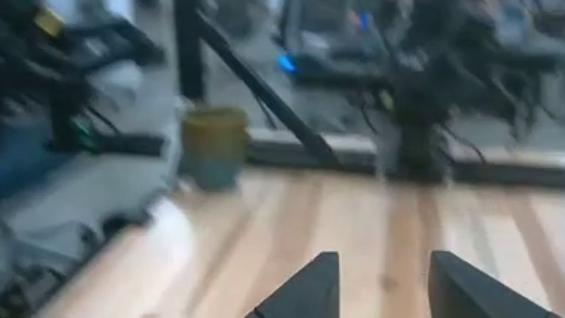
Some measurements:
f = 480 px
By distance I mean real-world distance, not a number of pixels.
Euclidean distance the spot at pixel (x=162, y=176) to the spot at pixel (x=373, y=165) = 33 cm.
distant one of the spot at pixel (x=408, y=303), the spot at pixel (x=176, y=43) = The spot at pixel (x=176, y=43).
the spot at pixel (x=140, y=225) camera range = 64 cm.
viewer distance to the spot at pixel (x=373, y=165) = 78 cm.
the spot at pixel (x=162, y=176) z distance from camera = 75 cm.
